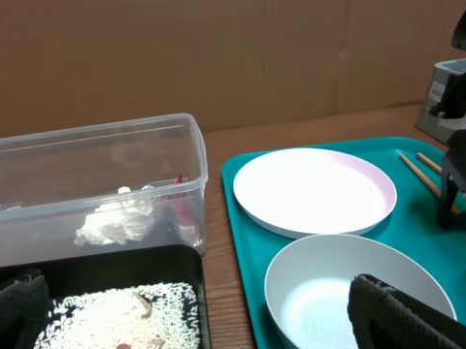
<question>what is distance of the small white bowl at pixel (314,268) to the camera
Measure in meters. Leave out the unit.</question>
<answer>0.271</answer>
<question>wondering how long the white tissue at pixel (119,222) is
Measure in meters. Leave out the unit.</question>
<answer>0.061</answer>
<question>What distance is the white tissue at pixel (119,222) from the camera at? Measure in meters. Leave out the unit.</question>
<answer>0.283</answer>
